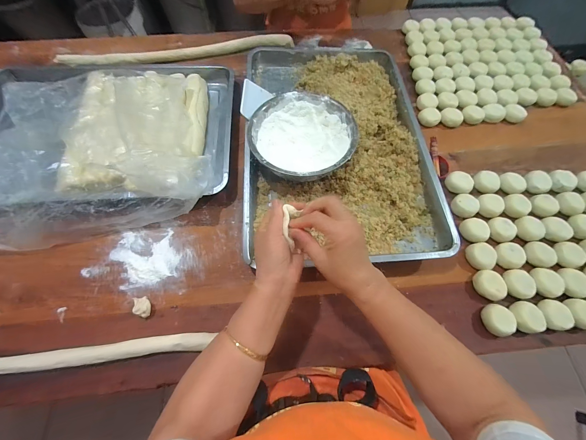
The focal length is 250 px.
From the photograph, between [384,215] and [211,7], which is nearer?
[384,215]

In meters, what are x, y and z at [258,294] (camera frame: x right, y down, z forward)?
(-0.043, 0.094, 0.316)

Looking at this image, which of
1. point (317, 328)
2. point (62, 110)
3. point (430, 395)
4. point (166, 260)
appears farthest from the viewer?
point (62, 110)

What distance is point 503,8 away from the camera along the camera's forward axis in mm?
1894

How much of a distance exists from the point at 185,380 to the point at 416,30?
1.013 metres

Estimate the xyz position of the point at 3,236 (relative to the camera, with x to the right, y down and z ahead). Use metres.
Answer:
(-0.565, 0.033, 0.489)

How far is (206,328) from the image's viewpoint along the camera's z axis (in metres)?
0.453

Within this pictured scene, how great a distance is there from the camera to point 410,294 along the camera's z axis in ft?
1.543

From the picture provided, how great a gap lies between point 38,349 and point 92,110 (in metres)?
0.506

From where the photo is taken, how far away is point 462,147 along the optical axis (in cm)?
60.7

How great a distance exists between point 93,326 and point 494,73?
1109mm

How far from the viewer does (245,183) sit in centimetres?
50.9

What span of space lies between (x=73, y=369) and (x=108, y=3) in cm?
140.1

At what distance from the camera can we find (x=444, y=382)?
0.285 metres

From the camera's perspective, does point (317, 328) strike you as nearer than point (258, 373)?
No

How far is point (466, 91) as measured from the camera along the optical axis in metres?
0.648

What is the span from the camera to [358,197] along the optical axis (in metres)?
0.536

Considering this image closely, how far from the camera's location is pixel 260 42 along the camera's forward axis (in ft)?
2.289

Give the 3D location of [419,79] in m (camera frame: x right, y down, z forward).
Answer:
(0.344, -0.383, 0.681)

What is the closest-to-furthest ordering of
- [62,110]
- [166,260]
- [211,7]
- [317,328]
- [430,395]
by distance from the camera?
[430,395] → [317,328] → [166,260] → [62,110] → [211,7]

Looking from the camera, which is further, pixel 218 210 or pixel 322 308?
pixel 218 210

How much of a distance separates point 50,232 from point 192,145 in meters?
0.320

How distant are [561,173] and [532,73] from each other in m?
0.320
